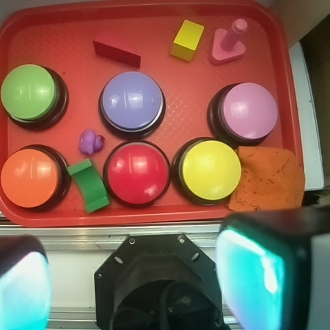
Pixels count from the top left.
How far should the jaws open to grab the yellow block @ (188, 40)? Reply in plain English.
It measures about 29 millimeters.

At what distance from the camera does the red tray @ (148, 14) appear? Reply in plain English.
Close to 310 millimeters.

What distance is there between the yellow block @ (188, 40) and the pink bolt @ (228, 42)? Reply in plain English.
approx 50 millimeters

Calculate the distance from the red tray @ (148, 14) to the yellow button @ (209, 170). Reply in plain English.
My estimate is 234 millimeters.

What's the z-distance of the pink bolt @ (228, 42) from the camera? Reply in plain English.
Roughly 282 millimeters.

